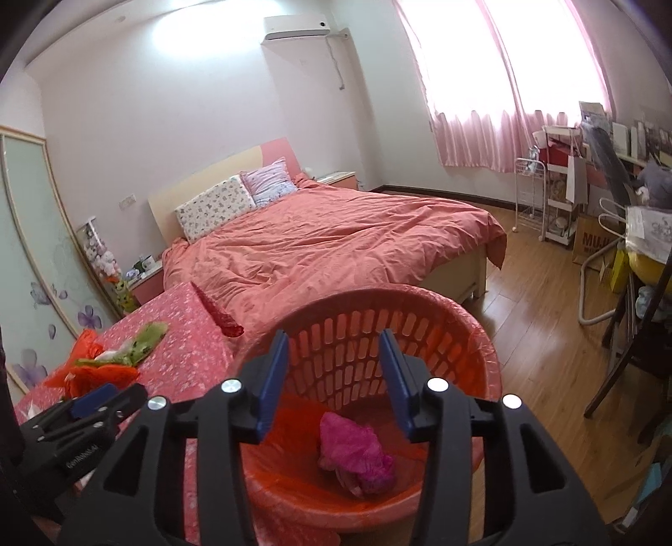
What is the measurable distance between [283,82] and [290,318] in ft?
9.218

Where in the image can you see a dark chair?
(630, 335)

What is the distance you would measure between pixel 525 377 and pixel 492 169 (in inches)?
69.84

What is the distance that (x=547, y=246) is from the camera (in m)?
1.317

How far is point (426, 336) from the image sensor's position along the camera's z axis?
11.87 inches

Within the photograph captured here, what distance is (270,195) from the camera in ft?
7.158

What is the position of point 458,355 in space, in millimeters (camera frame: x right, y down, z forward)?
(133, 87, 245)

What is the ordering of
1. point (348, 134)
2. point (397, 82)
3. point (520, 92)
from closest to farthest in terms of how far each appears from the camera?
1. point (520, 92)
2. point (397, 82)
3. point (348, 134)

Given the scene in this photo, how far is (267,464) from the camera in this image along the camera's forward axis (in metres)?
0.203

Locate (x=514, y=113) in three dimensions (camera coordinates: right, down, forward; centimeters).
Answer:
(136.9, -122.8, 131.0)

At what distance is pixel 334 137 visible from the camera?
2.663 m

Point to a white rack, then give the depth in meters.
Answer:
[533, 193], 1.505 meters

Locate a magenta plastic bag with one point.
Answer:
(356,451)

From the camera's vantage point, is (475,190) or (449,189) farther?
(449,189)

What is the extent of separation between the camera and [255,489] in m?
0.141

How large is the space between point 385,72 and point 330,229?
2244 millimetres

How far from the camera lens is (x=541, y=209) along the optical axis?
152.8 centimetres

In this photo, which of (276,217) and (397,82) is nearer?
(276,217)

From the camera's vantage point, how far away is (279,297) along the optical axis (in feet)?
2.640

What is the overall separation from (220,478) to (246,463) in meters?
0.184
